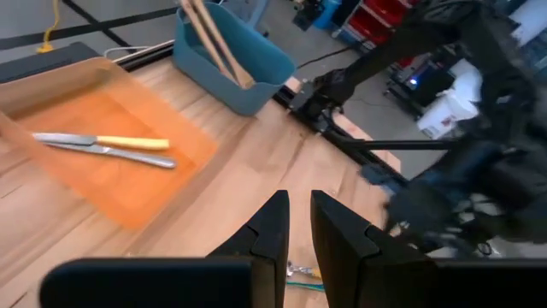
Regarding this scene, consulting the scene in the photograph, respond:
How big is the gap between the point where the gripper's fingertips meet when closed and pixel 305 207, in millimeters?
491

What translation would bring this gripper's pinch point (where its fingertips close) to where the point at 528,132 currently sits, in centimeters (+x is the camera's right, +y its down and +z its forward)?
(25.9, -4.5, 18.2)

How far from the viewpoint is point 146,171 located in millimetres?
454

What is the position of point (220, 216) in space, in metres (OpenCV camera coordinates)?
(-0.096, 0.102, 0.475)

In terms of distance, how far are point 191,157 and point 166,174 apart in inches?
2.30

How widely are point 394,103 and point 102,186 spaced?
4137 millimetres

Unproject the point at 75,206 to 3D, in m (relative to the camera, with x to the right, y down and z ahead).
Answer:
(-0.271, 0.068, 0.371)

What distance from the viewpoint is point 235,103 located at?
64.2cm

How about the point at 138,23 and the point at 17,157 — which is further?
the point at 138,23

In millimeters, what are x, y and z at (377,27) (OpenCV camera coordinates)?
(1466, -1856, 3964)

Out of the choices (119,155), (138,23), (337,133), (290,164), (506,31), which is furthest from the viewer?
(138,23)

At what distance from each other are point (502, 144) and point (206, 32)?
574mm

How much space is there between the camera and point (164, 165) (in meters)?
0.47

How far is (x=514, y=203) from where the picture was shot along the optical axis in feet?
0.88

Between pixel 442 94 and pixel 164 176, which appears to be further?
pixel 442 94

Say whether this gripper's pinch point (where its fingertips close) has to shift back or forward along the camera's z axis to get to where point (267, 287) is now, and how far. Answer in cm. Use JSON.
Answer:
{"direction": "back", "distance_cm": 6.1}

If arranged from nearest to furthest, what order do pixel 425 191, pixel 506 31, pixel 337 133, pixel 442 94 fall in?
1. pixel 425 191
2. pixel 506 31
3. pixel 337 133
4. pixel 442 94

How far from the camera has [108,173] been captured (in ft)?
1.38

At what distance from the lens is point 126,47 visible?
1840mm

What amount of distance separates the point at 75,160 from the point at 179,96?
253 millimetres

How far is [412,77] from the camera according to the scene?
401.2 centimetres

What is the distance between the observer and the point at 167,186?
0.46 meters

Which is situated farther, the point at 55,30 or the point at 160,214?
the point at 55,30

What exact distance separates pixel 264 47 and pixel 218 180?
38.7 cm

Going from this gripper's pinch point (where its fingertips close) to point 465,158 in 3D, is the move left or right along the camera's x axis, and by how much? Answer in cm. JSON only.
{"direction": "right", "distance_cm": 21.0}

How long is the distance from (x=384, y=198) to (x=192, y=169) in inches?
21.02

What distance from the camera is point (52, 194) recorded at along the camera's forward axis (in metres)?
0.36
